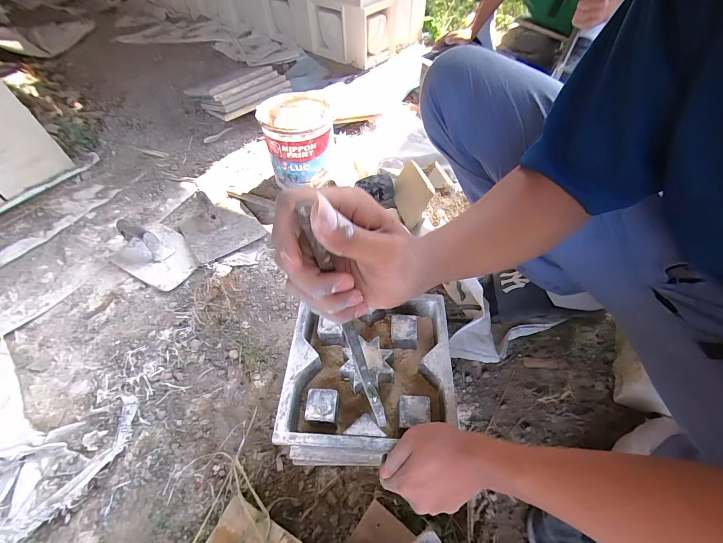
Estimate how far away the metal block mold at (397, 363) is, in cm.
46.4
